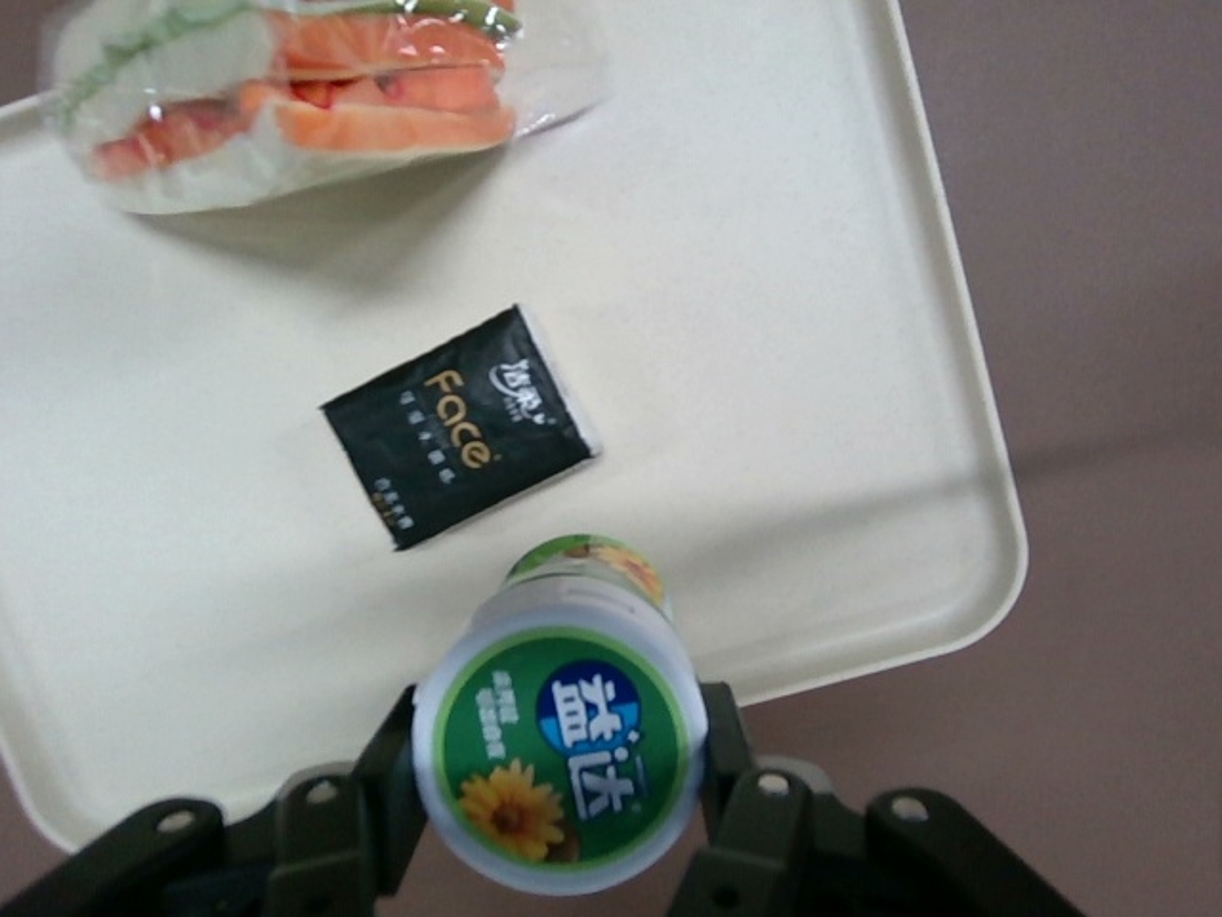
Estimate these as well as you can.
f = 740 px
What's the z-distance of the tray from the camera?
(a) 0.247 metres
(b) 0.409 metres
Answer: a
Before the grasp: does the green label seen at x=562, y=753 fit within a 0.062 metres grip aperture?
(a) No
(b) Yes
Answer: b
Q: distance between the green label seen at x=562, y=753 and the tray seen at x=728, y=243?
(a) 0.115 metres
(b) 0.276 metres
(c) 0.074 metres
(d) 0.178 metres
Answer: d
